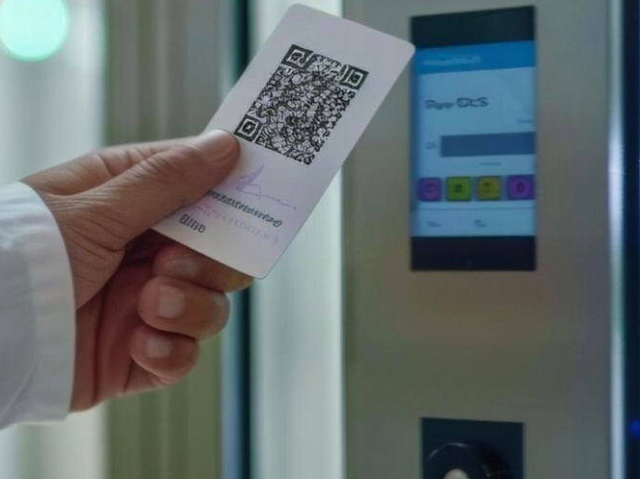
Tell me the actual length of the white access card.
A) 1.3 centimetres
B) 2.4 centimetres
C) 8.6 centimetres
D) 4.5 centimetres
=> C
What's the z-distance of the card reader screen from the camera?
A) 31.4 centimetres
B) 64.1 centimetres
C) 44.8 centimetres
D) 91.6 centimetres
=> B
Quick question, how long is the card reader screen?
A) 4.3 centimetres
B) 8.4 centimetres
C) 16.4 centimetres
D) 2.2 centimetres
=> B
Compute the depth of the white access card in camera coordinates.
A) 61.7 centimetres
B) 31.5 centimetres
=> A
